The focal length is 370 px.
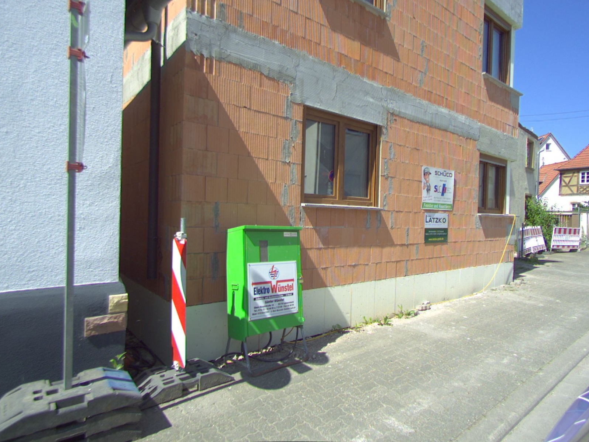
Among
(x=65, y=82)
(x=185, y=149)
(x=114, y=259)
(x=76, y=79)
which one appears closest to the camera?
(x=76, y=79)

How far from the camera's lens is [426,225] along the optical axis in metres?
6.15

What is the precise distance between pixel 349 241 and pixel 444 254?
2.47 m

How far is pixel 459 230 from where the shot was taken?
22.5 feet

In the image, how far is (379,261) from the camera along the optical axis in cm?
545

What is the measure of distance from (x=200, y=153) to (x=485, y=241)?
628cm

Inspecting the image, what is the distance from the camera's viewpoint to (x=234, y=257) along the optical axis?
11.5 ft

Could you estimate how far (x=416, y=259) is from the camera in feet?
19.8

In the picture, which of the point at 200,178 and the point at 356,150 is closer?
the point at 200,178

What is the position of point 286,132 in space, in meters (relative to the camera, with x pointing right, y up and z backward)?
(-0.09, 1.02, -4.35)

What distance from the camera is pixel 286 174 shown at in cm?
437

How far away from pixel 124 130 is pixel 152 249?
1.52 metres

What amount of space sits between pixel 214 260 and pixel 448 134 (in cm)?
487

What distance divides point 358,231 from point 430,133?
2.34 meters

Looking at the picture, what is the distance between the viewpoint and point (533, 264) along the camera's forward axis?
1100 cm

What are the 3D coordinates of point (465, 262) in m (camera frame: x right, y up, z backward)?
(3.28, -0.76, -7.00)

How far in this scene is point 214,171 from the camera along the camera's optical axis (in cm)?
378

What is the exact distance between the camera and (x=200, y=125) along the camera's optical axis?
12.1 feet

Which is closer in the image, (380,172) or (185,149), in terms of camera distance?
(185,149)

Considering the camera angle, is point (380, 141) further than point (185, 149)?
Yes

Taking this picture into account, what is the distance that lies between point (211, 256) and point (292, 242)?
1.06 metres

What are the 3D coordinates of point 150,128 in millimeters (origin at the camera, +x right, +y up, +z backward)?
(-1712, 1058, -4355)

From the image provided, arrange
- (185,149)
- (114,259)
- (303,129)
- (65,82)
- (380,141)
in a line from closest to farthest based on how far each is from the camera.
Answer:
1. (65,82)
2. (114,259)
3. (185,149)
4. (303,129)
5. (380,141)
